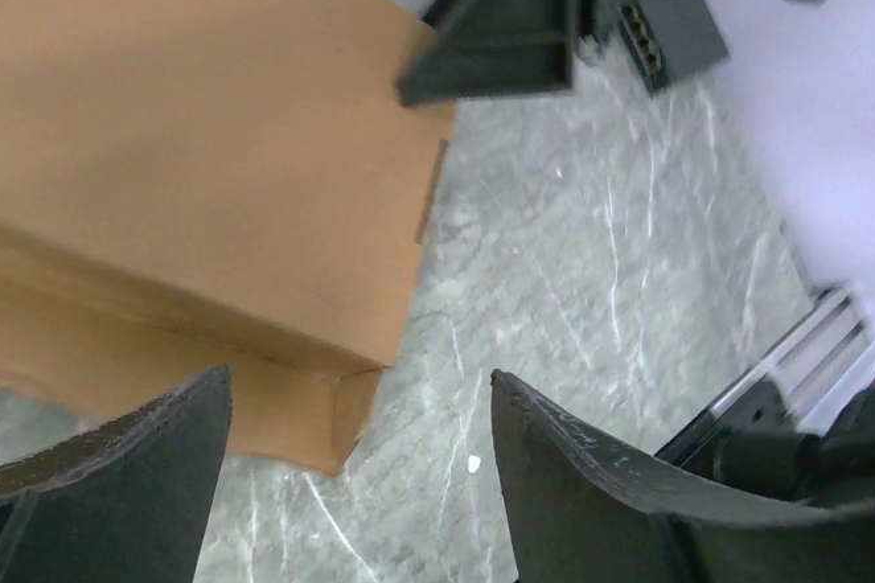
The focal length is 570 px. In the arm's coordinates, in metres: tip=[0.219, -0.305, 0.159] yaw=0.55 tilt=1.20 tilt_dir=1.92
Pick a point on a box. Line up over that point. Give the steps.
Box: at (134, 167)
Spot straight below the gripper: (227, 418)
Error right in the image ≈ -0.058 m
Error up in the image ≈ 0.085 m
Image right, in the arm's axes = (cos(yaw), sin(yaw)) = (cos(0.55), sin(0.55)) = (0.853, 0.523)
Image up, in the arm's axes = (-sin(yaw), cos(yaw)) = (-0.523, 0.853)
Move = error right * image right + error up * image up = -0.058 * (0.853, 0.523) + 0.085 * (-0.523, 0.853) = (-0.094, 0.042) m
New position = tip + move = (0.219, -0.305) + (-0.094, 0.042) = (0.125, -0.263) m
Length of the move = sqrt((-0.094)^2 + 0.042^2) = 0.103 m
Lined up already (within 0.02 m)? 0.103 >= 0.02, so no
